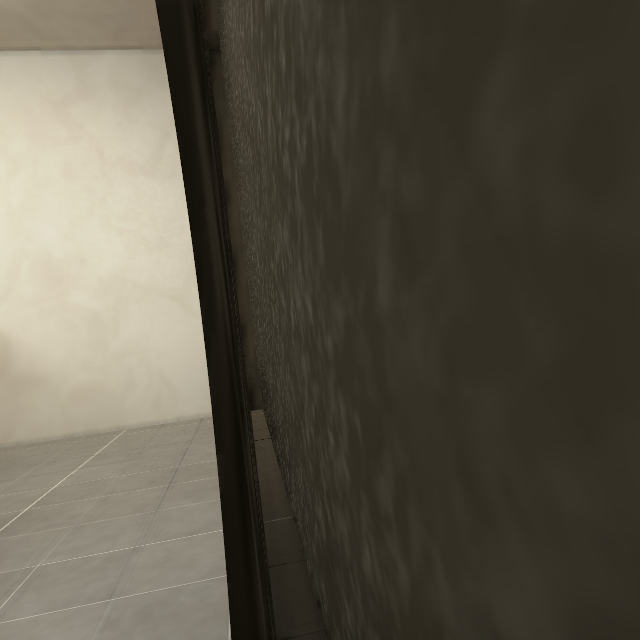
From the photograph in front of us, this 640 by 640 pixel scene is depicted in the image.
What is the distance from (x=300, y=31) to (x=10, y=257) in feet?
12.697

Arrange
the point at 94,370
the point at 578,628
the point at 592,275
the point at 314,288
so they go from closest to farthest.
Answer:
the point at 592,275 → the point at 578,628 → the point at 314,288 → the point at 94,370

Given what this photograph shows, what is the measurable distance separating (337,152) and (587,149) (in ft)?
0.945

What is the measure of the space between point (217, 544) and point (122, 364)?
2591mm

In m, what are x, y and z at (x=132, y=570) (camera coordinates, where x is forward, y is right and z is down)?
(1.296, -0.540, 0.722)

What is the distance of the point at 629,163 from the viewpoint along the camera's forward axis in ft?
0.364

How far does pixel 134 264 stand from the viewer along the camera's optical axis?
3670 millimetres

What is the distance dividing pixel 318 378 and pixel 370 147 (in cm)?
39.0

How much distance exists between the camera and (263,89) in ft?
2.967

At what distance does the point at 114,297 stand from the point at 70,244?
53.8 centimetres

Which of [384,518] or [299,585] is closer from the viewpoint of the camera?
[384,518]

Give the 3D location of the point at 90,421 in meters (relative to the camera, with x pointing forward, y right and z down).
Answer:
(3.571, -1.822, 0.806)

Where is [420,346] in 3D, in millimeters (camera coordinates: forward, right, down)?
(256, 57, 15)

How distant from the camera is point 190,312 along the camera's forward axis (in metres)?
3.731

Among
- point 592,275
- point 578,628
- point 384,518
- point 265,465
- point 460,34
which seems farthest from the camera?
point 265,465

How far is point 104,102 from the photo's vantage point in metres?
3.675

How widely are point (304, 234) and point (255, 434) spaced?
244.7 centimetres

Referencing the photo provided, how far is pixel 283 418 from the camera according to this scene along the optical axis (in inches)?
56.47

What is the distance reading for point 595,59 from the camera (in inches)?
4.62

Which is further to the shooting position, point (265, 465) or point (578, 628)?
point (265, 465)

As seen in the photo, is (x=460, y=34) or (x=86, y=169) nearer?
(x=460, y=34)

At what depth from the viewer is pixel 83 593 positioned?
1.203 m

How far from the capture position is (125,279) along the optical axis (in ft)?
11.987
